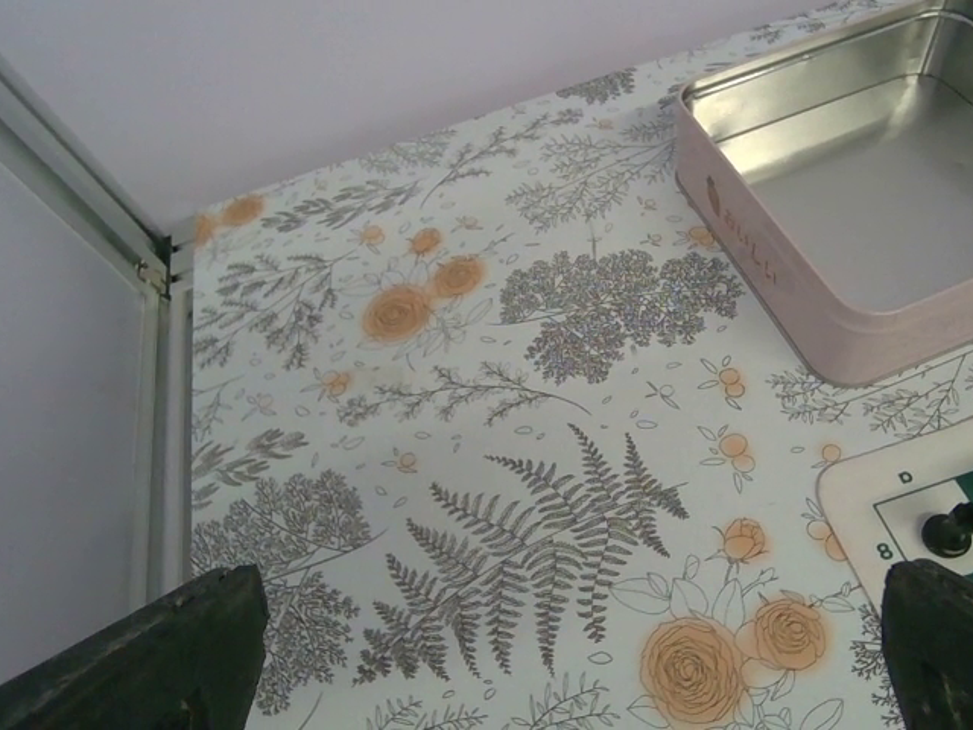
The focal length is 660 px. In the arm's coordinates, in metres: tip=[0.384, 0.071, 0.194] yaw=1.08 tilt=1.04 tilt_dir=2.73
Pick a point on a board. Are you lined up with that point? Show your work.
Board: pixel (897, 485)
Spot straight below the gripper: (637, 729)
Error right in the image ~ 0.117 m
Error up in the image ~ 0.090 m
Image right, in the arm's axes = (cos(yaw), sin(yaw)) = (cos(1.08), sin(1.08)) = (0.471, 0.882)
Image up, in the arm's axes = (-sin(yaw), cos(yaw)) = (-0.882, 0.471)
Move = error right * image right + error up * image up = 0.117 * (0.471, 0.882) + 0.090 * (-0.882, 0.471) = (-0.024, 0.146) m
New position = tip + move = (0.384, 0.071) + (-0.024, 0.146) = (0.360, 0.217) m
Distance to move = sqrt((-0.024)**2 + 0.146**2) = 0.148 m
Lined up (within 0.02 m)? 0.148 >= 0.02, so no
